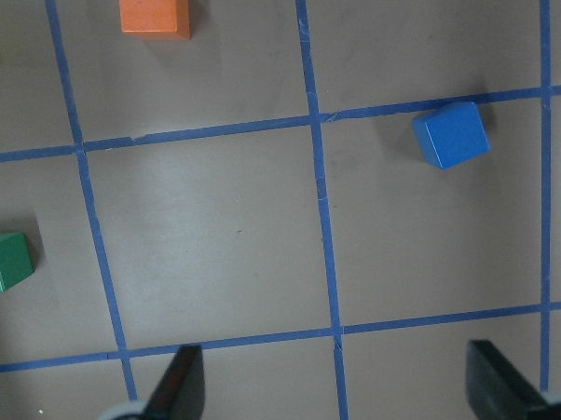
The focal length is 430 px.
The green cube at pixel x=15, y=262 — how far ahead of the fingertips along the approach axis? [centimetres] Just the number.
28
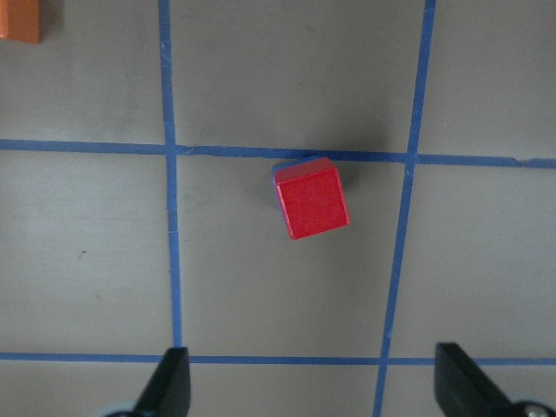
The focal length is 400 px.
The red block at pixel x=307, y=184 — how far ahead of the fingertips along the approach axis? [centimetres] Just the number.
16
